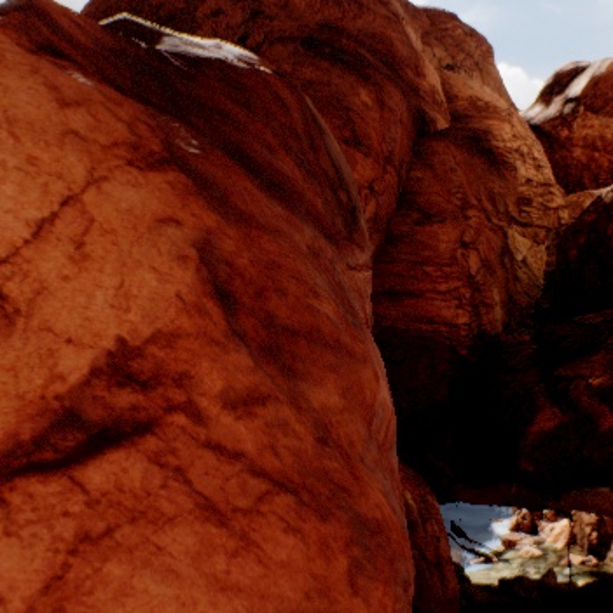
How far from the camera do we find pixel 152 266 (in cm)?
766

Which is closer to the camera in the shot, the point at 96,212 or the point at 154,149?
the point at 96,212

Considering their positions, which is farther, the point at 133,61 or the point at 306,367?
the point at 133,61

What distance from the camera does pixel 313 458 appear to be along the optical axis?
8.17 metres

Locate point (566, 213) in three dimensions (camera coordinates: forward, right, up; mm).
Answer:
(28360, 13337, 4749)

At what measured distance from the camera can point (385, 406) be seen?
1061 cm

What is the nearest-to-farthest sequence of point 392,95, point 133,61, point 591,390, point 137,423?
point 137,423 → point 133,61 → point 591,390 → point 392,95

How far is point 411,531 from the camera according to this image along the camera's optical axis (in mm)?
16451

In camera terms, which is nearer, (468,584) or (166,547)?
(166,547)

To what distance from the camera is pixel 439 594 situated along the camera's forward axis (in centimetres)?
1559

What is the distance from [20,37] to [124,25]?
14.5ft

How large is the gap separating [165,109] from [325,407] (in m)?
6.39

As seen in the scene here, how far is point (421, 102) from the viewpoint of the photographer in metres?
24.4

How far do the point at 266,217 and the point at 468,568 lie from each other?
167 ft

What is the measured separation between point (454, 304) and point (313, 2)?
1366 cm

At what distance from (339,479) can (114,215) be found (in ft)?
16.1

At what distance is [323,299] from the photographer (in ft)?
31.1

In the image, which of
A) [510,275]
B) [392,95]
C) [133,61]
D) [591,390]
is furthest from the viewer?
[510,275]

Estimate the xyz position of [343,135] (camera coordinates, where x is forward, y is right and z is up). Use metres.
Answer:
(20.09, 1.32, 6.13)

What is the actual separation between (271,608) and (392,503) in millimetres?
3072

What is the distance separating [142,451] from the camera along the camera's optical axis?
6.71m

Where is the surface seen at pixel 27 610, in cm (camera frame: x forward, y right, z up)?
(540, -269, -292)

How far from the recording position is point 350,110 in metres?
20.2
